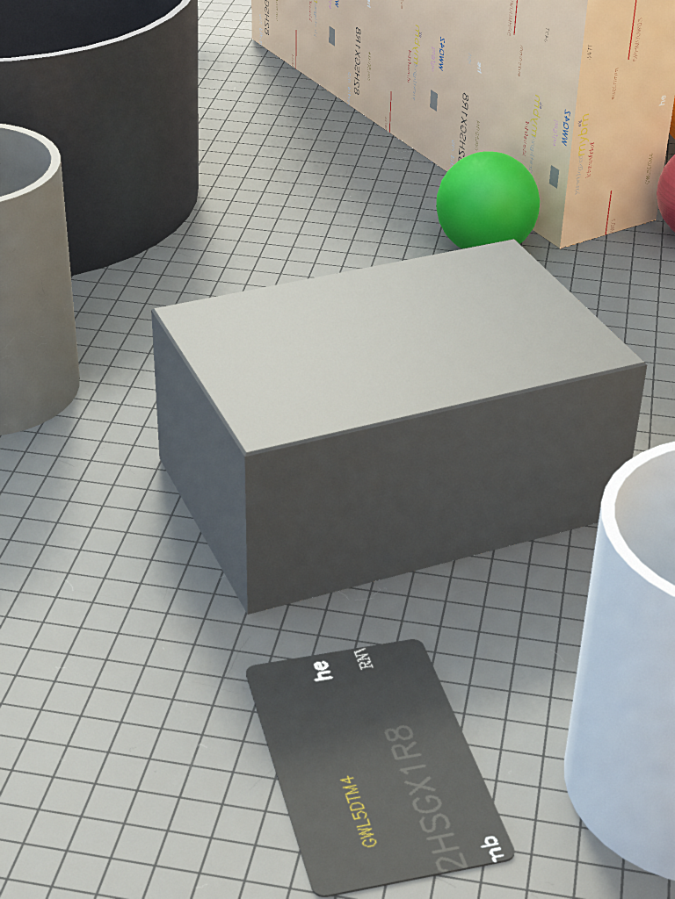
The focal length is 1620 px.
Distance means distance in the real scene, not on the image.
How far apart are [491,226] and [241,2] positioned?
0.330 m

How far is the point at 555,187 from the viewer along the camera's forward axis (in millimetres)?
673

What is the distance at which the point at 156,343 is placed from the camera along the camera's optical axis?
0.524m

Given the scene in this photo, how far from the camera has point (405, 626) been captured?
1.604 ft

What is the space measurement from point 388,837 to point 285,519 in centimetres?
10.1

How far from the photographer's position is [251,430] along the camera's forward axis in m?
0.465

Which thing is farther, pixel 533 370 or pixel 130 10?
pixel 130 10

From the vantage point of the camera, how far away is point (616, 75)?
0.649 meters

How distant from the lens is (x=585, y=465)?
1.684 ft

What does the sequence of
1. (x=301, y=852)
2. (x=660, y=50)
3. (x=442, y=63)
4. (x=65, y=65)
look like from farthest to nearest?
(x=442, y=63) > (x=660, y=50) > (x=65, y=65) > (x=301, y=852)

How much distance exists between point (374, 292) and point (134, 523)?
10.9cm

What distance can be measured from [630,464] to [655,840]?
9.5 cm

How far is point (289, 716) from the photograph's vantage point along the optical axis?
1.495ft

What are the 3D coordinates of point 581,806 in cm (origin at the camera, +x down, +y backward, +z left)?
(9.4, -42.7, -6.4)

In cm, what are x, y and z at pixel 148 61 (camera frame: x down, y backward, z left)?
(-15.2, -63.1, 7.4)

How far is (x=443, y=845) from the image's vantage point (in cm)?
41.9

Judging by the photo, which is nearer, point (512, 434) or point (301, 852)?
point (301, 852)

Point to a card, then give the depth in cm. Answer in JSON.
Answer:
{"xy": [374, 768], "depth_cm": 44.0}

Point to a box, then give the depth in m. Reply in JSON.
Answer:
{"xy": [389, 418], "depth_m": 0.471}
